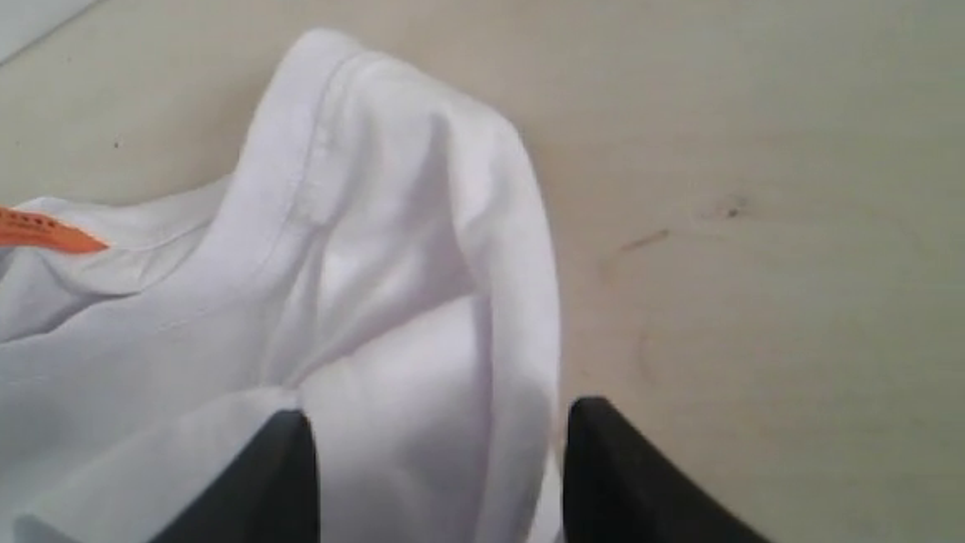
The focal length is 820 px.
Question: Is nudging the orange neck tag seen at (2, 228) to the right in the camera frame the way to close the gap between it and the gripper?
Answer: yes

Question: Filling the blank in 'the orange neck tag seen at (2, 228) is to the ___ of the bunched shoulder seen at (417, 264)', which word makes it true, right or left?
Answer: left

